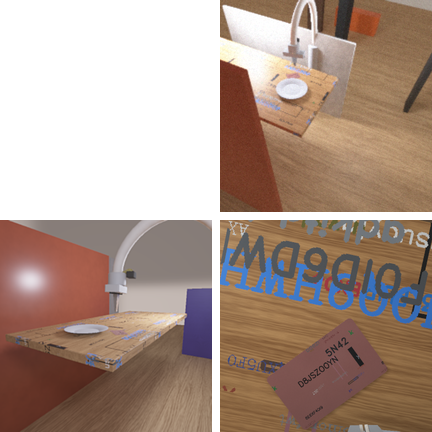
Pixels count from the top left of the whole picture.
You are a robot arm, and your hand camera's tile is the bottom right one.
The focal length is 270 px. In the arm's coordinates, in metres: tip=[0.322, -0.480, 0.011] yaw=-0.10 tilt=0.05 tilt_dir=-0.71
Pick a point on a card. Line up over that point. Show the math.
Card: pixel (327, 373)
Where the gripper would land: (349, 383)
Gap right in the image ≈ -0.018 m
Gap up in the image ≈ 0.007 m
Image right, in the arm's axes = (cos(yaw), sin(yaw)) = (cos(-0.10), sin(-0.10)) = (0.995, -0.100)
Image up, in the arm's axes = (-sin(yaw), cos(yaw)) = (0.100, 0.995)
Move = gap right × image right + gap up × image up = -0.018 × (0.995, -0.100) + 0.007 × (0.100, 0.995) = (-0.017, 0.009) m
Target = tip + move = (0.322, -0.480) + (-0.017, 0.009) = (0.305, -0.471) m
Distance to move = √((-0.017)² + 0.009²) = 0.019 m
Lined up before the move (within 0.02 m)? 0.019 < 0.02, so yes
